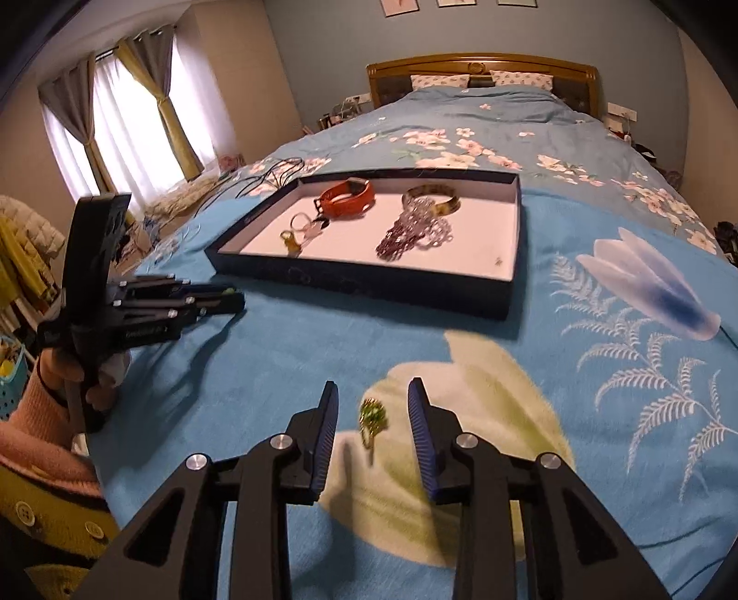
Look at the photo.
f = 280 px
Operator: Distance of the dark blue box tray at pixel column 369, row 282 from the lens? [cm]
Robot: 18.7 cm.
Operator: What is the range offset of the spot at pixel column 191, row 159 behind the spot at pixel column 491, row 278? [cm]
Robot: Depth difference is 169.0 cm.
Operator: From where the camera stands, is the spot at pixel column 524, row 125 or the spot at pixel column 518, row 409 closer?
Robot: Looks like the spot at pixel column 518, row 409.
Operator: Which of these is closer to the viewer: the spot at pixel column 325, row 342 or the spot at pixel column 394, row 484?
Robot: The spot at pixel column 394, row 484 sits closer.
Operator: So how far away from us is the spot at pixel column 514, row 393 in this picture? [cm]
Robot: I'd estimate 12.8 cm.
